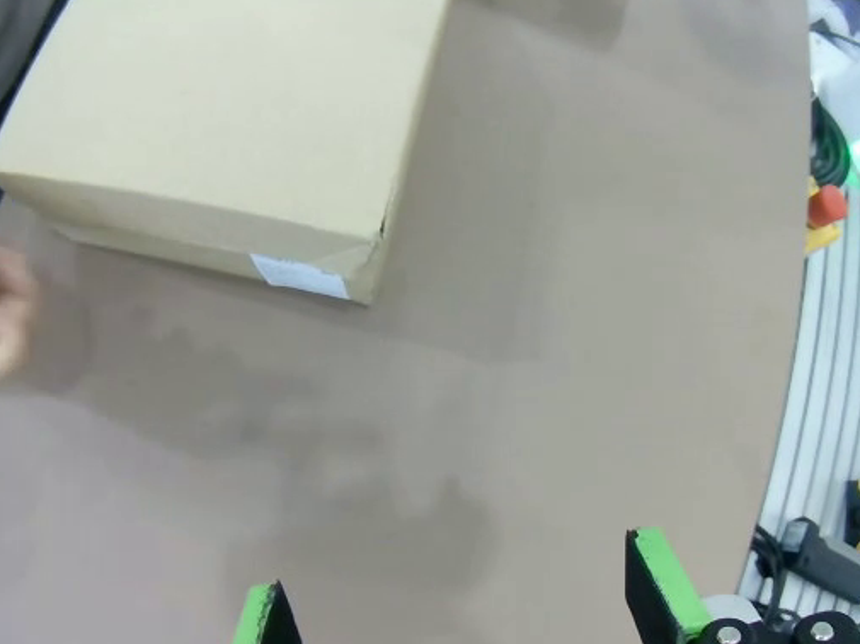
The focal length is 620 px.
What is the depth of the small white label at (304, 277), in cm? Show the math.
Real size ≈ 5.4 cm
Edge pixels: (255, 268), (344, 285)
Size in the image = √((344 - 255)² + (285 - 268)²) = 91 px
Distance from the camera = focal length · real size / size in the image = 620 · 5.4 / 91 = 36.8 cm
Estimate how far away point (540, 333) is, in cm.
40.0
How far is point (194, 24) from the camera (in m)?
0.279
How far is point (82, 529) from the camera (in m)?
0.353
